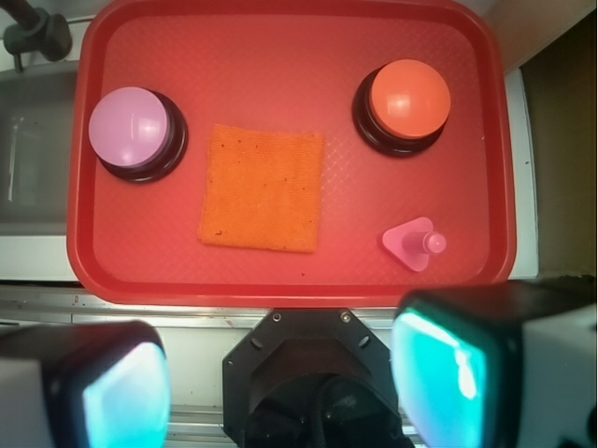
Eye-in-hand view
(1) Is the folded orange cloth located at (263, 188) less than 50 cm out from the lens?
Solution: yes
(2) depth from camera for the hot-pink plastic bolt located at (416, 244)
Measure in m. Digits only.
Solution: 0.266
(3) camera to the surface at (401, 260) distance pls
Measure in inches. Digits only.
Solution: 10.8
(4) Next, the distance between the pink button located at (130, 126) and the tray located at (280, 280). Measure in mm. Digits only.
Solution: 184
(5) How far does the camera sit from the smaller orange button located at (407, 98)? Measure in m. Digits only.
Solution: 0.254
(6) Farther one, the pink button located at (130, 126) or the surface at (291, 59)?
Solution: surface at (291, 59)
